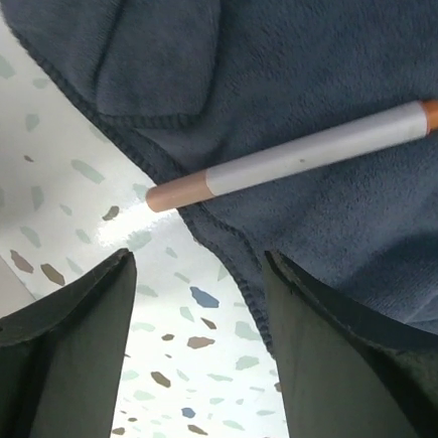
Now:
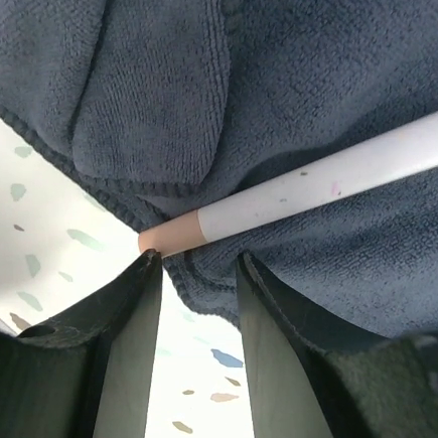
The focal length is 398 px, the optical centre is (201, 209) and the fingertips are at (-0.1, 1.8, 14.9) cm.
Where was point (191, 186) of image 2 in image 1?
[191, 117]
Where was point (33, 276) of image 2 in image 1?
[36, 209]
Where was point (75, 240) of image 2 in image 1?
[77, 171]
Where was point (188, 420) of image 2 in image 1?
[167, 371]
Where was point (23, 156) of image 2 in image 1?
[40, 87]
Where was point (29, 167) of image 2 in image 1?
[45, 98]
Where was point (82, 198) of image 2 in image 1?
[87, 130]
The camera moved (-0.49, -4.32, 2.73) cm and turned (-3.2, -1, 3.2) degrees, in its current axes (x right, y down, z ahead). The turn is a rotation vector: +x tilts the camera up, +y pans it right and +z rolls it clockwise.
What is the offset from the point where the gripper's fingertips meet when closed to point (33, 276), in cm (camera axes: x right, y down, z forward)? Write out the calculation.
Match in image 1: (36, 209)
Lens distortion: small
Without the rotation = (36, 209) rotated by (3.2, 1, -3.2) degrees = (44, 196)
Disparity in y = 196 − 276 = -80 px
Pixels from centre = 196 − 209 = -13 px
Depth = (focal length × move down − pixels from centre × move ahead) / disparity = (398 × (-4.32) − (-13) × 2.73) / (-80) = (-1719.36 − (-35.49)) / (-80) = -1683.87 / (-80) = 21.0 cm
Right of the camera = (x − centre x) × depth / focal length = (33 − 201) × 21.0 / 398 = -8.9 cm
Down from the camera = (y − centre y) × depth / focal length = (276 − 209) × 21.0 / 398 = 3.5 cm
From the fingertips = (right, down, depth) − fingertips = (-8.9, 3.5, 21.0) − (-0.1, 1.8, 14.9) = (-8.8, 1.7, 6.1) cm
Between the fingers? no
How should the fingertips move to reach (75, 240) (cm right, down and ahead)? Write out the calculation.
Match in image 1: (77, 171)
Lens distortion: small
Without the rotation = (77, 171) rotated by (3.2, 1, -3.2) degrees = (81, 156)
Disparity in y = 156 − 240 = -84 px
Pixels from centre = 156 − 209 = -53 px
Depth = (focal length × move down − pixels from centre × move ahead) / disparity = (398 × (-4.32) − (-53) × 2.73) / (-84) = (-1719.36 − (-144.69)) / (-84) = -1574.67 / (-84) = 18.7 cm
Right of the camera = (x − centre x) × depth / focal length = (75 − 201) × 18.7 / 398 = -5.9 cm
Down from the camera = (y − centre y) × depth / focal length = (240 − 209) × 18.7 / 398 = 1.5 cm
From the fingertips = (right, down, depth) − fingertips = (-5.9, 1.5, 18.7) − (-0.1, 1.8, 14.9) = (-5.8, -0.3, 3.8) cm
Between the fingers? no
